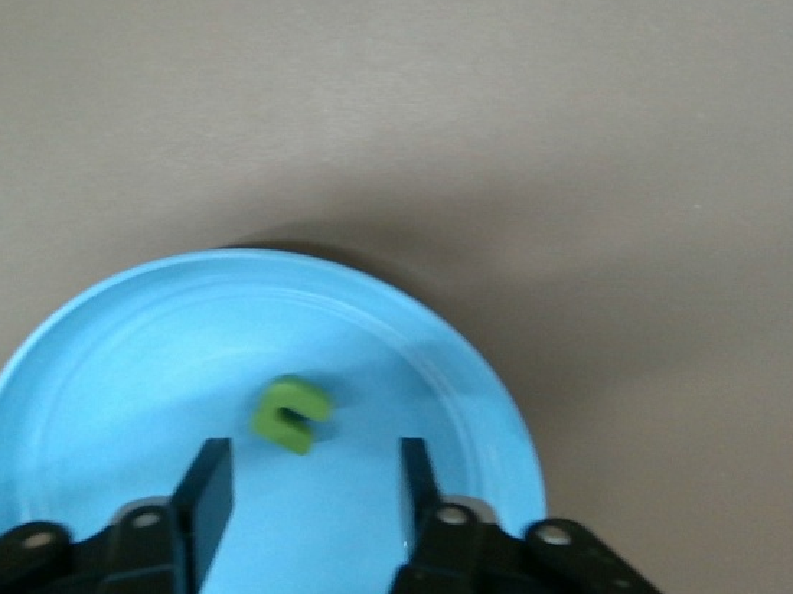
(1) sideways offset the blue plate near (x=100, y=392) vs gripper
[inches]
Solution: Left 3.1 in
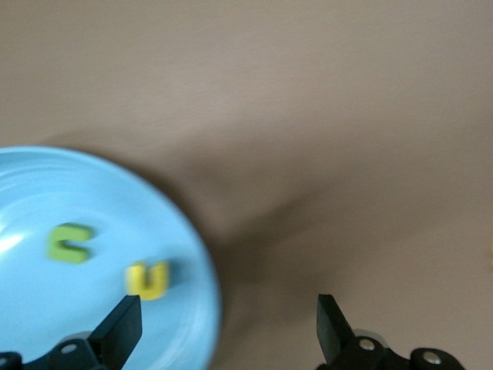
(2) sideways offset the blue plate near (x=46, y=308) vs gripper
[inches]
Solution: Left 4.8 in
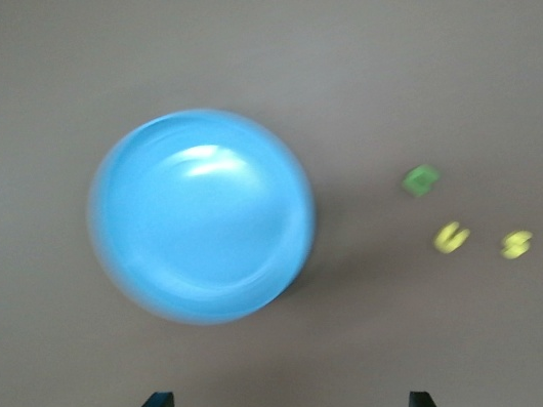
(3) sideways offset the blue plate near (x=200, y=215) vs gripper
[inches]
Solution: Left 4.1 in
